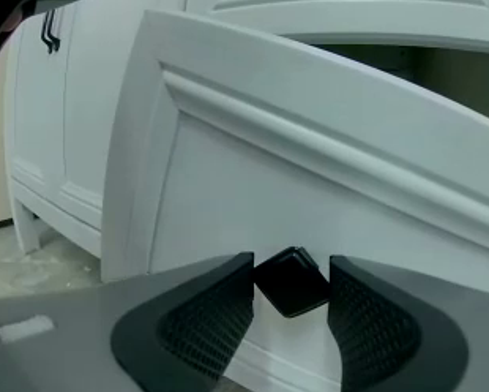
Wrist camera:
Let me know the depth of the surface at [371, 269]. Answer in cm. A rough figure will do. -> Close to 9cm.
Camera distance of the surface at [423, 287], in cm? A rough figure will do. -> Maybe 7cm.
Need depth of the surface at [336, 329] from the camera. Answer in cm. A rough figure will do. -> Approximately 11cm.
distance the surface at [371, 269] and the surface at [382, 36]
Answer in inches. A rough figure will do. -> It's about 6in.
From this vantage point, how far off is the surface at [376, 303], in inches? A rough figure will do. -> Looks like 3in.
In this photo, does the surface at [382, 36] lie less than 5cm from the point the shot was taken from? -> no
